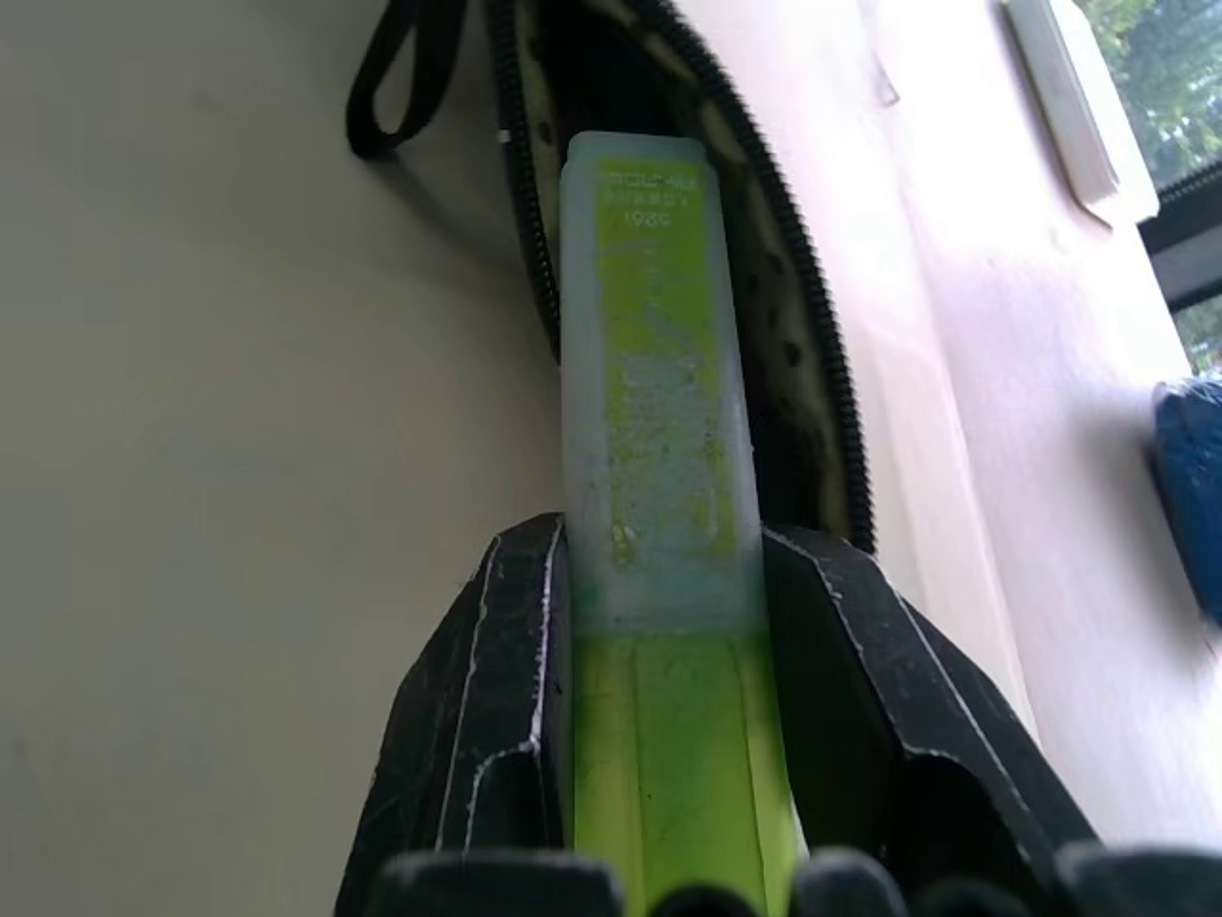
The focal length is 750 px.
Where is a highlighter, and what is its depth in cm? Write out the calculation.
Position in the image: (650, 383)
Edges: (566, 527), (758, 522)
Size in the image = sqrt((758 - 566)**2 + (527 - 522)**2) = 192 px
Real size ~ 2.4 cm
Distance = focal length * real size / size in the image = 750 * 2.4 / 192 = 9.4 cm
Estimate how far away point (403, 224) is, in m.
0.149
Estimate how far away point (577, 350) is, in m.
0.101
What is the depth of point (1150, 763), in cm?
26.3
